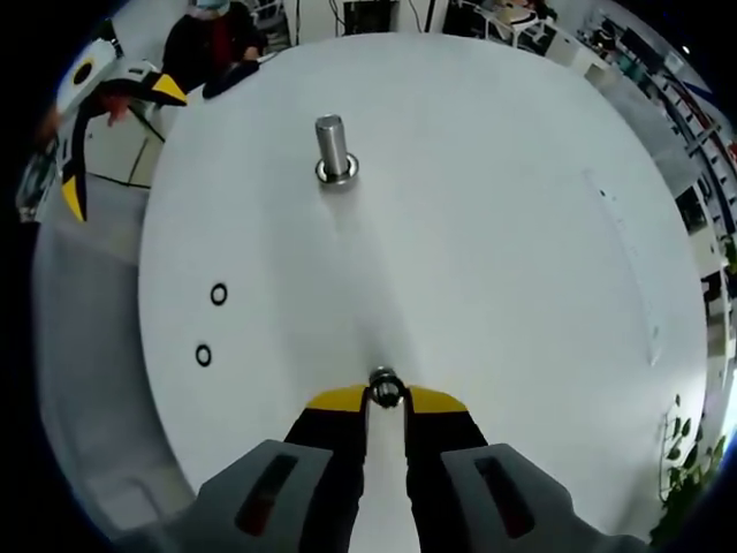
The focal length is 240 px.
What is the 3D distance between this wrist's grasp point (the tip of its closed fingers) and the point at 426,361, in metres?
0.047

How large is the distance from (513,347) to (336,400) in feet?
0.473

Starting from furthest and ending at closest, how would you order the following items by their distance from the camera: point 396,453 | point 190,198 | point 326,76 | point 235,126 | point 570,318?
point 326,76, point 235,126, point 190,198, point 570,318, point 396,453

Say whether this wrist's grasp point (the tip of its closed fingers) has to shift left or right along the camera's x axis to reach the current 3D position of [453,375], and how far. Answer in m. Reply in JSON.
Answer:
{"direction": "right", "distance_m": 0.050}

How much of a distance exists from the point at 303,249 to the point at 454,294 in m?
0.118

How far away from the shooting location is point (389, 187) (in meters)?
0.195

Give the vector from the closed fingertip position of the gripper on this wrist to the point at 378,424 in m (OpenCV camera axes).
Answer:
(-0.003, 0.037, 0.023)

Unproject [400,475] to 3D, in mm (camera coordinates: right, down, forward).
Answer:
(17, 142, 138)

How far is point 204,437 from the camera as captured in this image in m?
0.138

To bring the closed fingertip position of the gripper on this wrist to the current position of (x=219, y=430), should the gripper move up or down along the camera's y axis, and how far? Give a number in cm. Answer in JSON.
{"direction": "down", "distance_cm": 6.0}

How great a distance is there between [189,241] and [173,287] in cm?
4.7

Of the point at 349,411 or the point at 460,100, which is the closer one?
the point at 349,411

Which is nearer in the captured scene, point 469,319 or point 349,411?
point 349,411

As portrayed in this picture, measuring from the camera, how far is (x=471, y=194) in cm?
19.6

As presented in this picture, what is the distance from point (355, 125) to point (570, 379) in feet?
1.064

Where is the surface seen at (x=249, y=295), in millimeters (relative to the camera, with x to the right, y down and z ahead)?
(-98, 11, 170)

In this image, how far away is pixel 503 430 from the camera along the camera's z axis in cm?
14.6

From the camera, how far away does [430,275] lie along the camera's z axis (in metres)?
0.176

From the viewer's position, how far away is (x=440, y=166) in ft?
0.667

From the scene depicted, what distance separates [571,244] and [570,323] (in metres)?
0.081

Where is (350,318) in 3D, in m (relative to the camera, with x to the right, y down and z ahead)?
(-0.018, 0.025, 0.168)

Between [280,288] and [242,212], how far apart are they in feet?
0.275

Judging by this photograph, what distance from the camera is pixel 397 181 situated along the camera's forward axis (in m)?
0.197

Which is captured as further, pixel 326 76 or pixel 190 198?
pixel 326 76

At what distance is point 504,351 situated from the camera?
0.533 feet

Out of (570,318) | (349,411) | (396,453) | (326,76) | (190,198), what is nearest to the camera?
(349,411)

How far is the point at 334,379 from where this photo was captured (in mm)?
157
